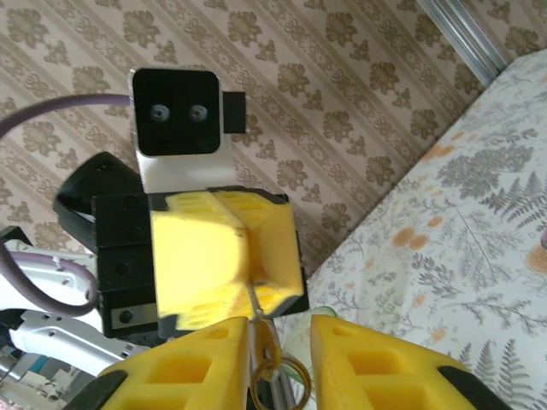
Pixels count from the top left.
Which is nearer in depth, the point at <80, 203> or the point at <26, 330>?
The point at <80, 203>.
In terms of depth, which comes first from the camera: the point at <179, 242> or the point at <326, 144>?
The point at <179, 242>.
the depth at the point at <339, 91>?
Roughly 699 mm.
